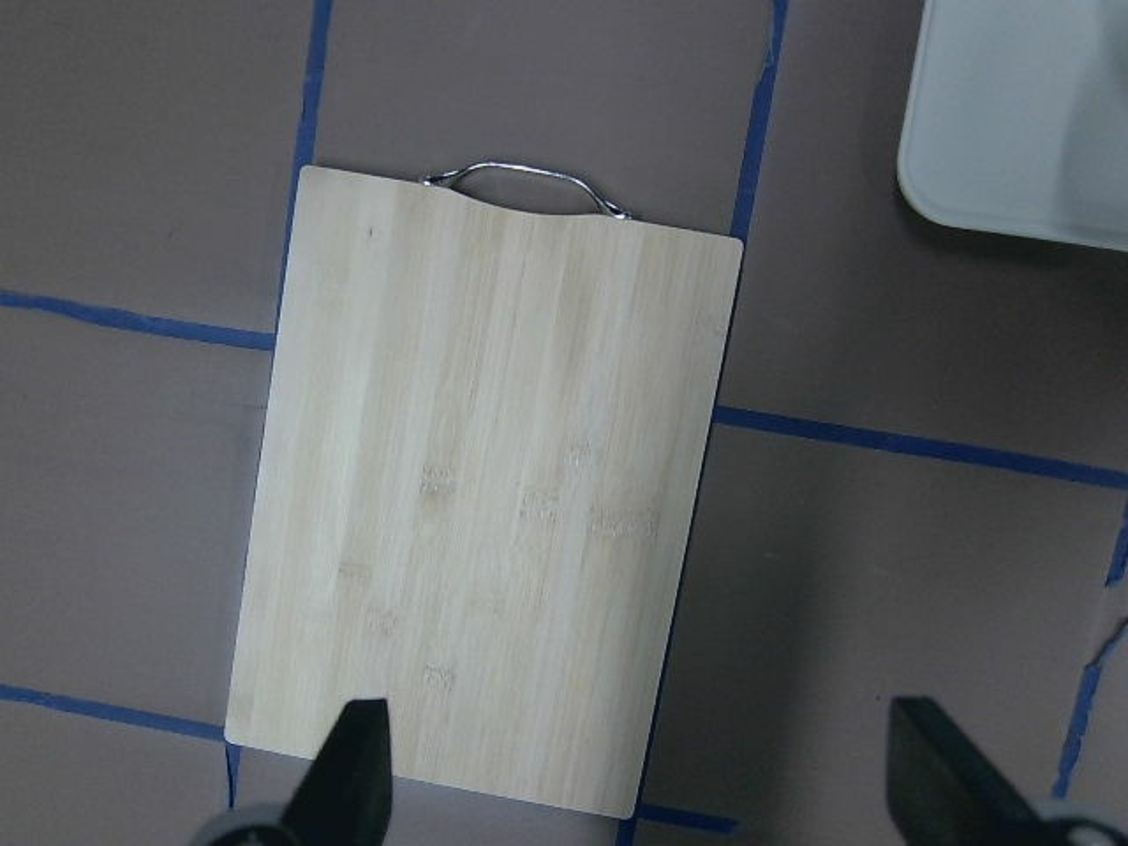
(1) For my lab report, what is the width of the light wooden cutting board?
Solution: In reality, the light wooden cutting board is 244 mm wide.
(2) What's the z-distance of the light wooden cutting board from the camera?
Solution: The estimated depth of the light wooden cutting board from the camera is 451 mm.
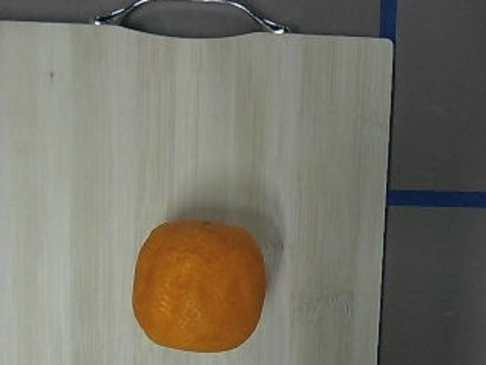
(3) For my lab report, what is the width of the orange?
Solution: In reality, the orange is 69 mm wide.
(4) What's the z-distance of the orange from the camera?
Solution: The estimated depth of the orange from the camera is 370 mm.
